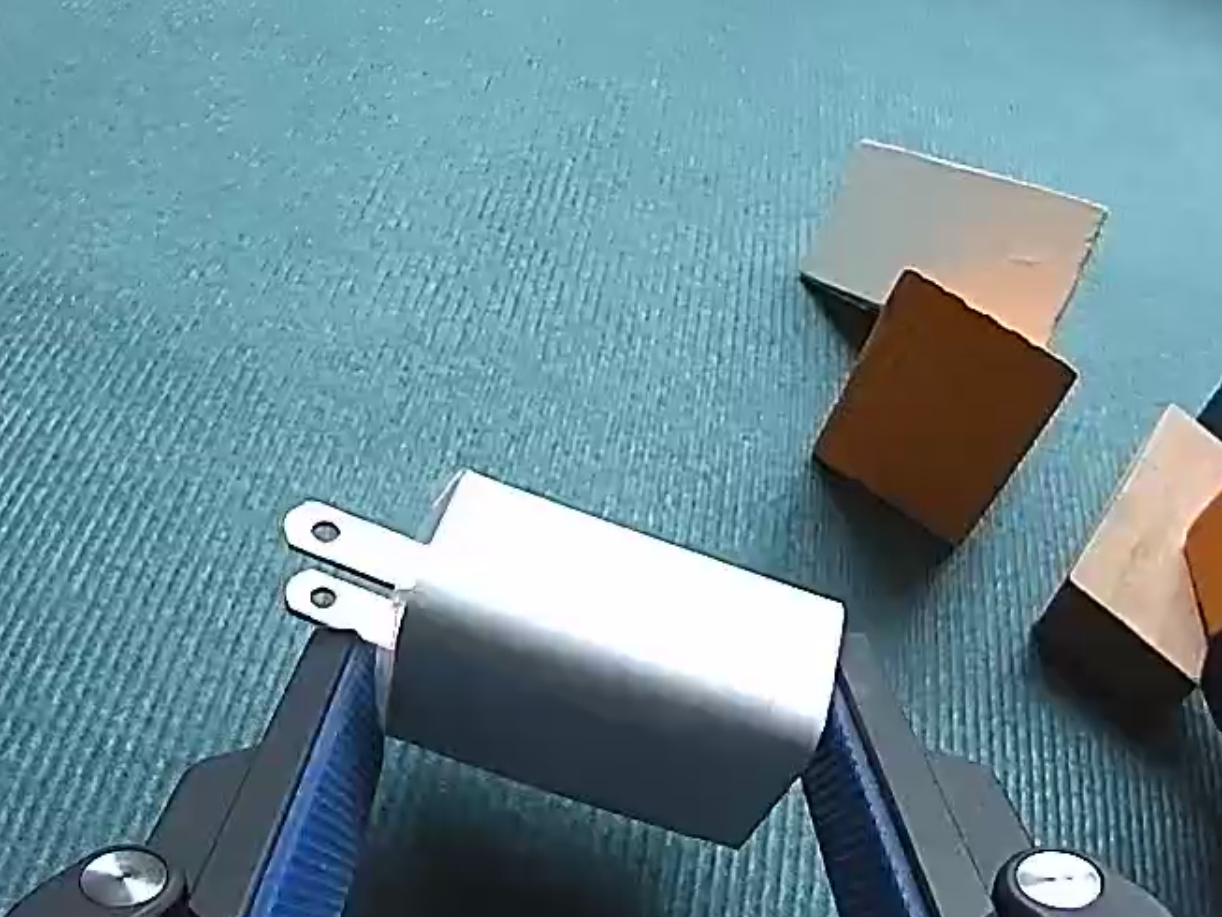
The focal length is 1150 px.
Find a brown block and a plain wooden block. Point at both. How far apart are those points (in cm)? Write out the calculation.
Brown block: pixel (938, 410), depth ≈ 16.7 cm
Plain wooden block: pixel (1116, 629), depth ≈ 15.9 cm
Gap in the image plane ≈ 4.4 cm
Depth gap = 16.7 − 15.9 = 0.8 cm
Straight-line distance = √(gap in the image plane² + depth gap²) = √(4.4² + 0.8²) = 4.5 cm
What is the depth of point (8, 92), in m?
0.208
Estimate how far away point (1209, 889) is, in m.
0.141
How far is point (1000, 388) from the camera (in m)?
0.159
